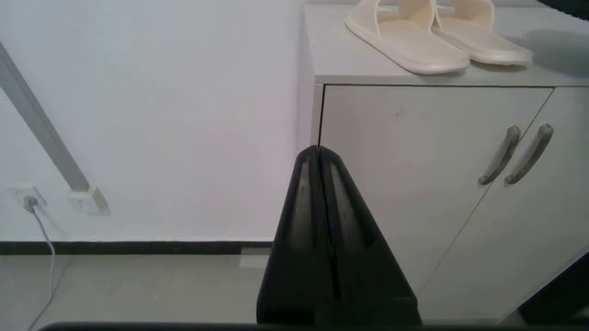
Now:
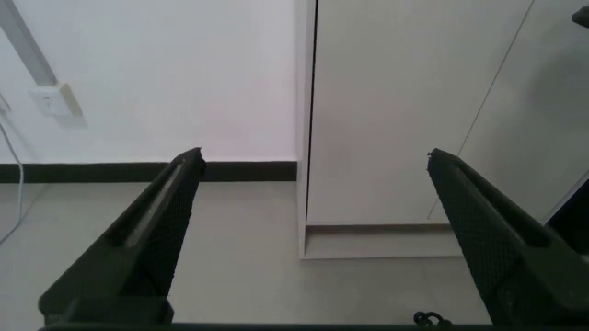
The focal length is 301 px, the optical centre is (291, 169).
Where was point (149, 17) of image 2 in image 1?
[172, 147]
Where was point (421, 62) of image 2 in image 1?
[392, 243]
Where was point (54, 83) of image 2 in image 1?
[87, 188]
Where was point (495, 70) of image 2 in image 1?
[447, 247]
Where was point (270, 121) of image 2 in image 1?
[271, 215]
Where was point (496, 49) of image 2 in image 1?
[448, 237]
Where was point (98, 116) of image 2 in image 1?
[122, 210]
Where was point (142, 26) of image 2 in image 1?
[165, 152]
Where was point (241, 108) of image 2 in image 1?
[247, 207]
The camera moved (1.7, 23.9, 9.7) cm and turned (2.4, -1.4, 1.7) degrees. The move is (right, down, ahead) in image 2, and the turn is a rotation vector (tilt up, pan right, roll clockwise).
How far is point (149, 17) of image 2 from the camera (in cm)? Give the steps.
Match in image 1: (172, 147)
Lens distortion: small
Without the rotation = (172, 147) rotated by (-2.4, 1.4, -1.7) degrees = (180, 163)
Disparity in y = 163 - 17 = 146 px
Pixels from centre = 163 - 169 = -6 px
Depth = (focal length · move down - pixels from centre · move ahead) / disparity = (301 · 23.9 - (-6) · 9.7) / 146 = (7193.9 - (-58.2)) / 146 = 7252.1 / 146 = 49.7 cm
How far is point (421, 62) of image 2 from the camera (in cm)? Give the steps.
Match in image 1: (392, 243)
Lens distortion: small
Without the rotation = (392, 243) rotated by (-2.4, 1.4, -1.7) degrees = (404, 254)
Disparity in y = 254 - 62 = 192 px
Pixels from centre = 254 - 169 = 85 px
Depth = (focal length · move down - pixels from centre · move ahead) / disparity = (301 · 23.9 - 85 · 9.7) / 192 = (7193.9 - 824.5) / 192 = 6369.4 / 192 = 33.2 cm
